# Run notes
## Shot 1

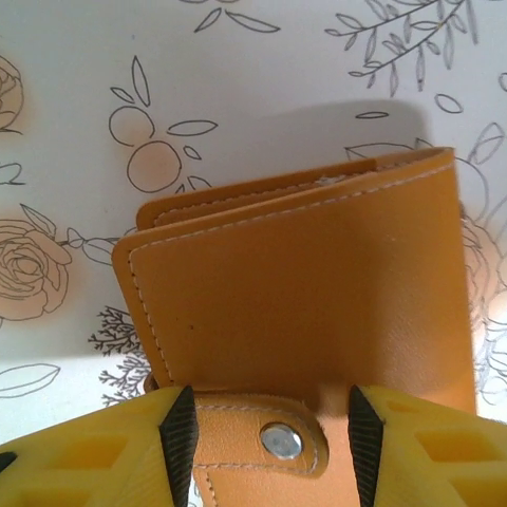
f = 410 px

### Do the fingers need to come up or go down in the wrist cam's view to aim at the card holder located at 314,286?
up

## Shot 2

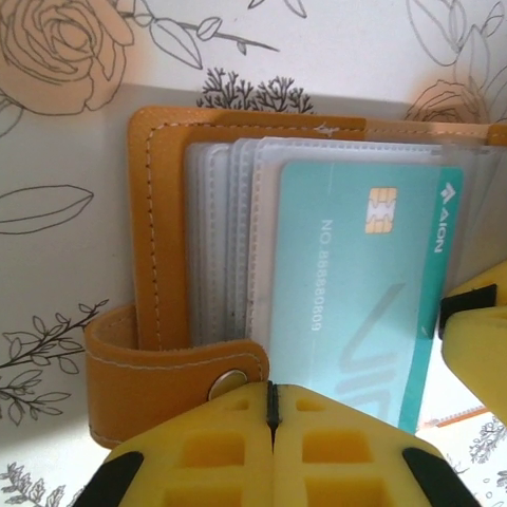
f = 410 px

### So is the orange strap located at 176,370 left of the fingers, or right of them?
left

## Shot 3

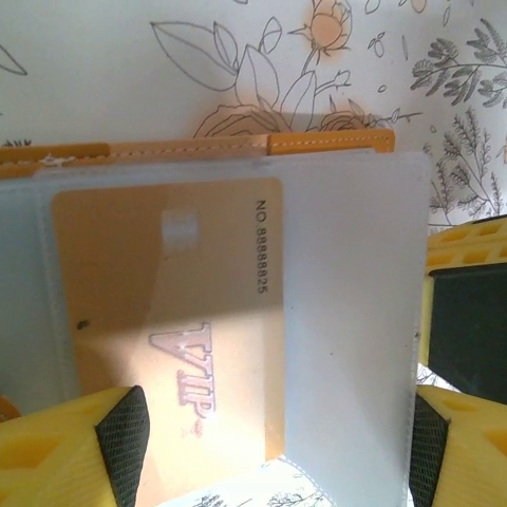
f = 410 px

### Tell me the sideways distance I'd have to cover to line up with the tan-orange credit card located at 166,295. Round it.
left 3 cm

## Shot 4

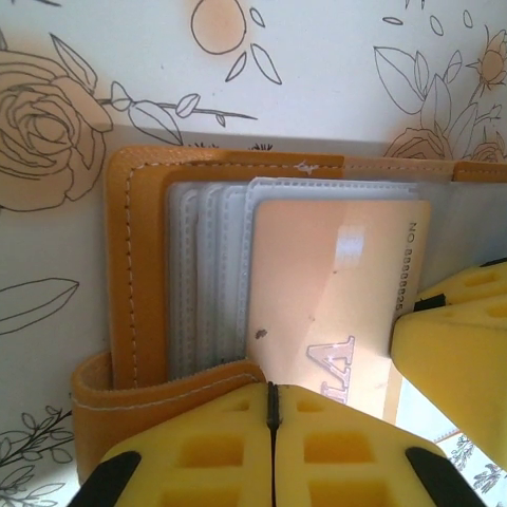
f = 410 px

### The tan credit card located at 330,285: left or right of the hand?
right

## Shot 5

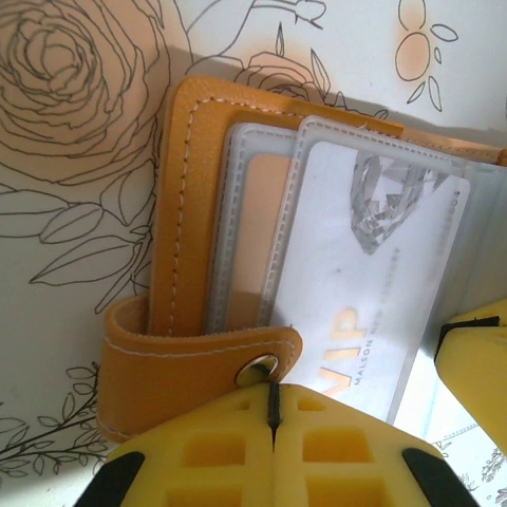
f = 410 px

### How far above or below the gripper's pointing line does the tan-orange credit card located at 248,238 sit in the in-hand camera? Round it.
up 4 cm

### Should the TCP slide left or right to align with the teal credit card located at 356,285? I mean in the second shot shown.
right

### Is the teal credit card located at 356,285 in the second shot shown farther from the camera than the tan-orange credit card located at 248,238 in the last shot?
yes

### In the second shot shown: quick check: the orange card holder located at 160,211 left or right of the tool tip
left

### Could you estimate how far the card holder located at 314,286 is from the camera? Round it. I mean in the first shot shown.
about 9 cm

